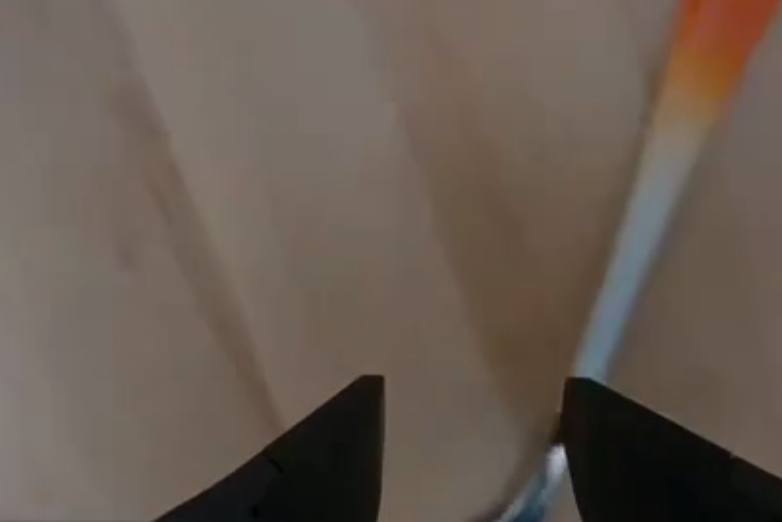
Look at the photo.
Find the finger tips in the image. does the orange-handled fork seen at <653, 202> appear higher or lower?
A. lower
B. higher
B
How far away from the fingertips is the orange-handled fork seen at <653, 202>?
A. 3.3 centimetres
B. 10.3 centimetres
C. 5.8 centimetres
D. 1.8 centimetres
C
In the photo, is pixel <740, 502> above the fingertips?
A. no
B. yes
A
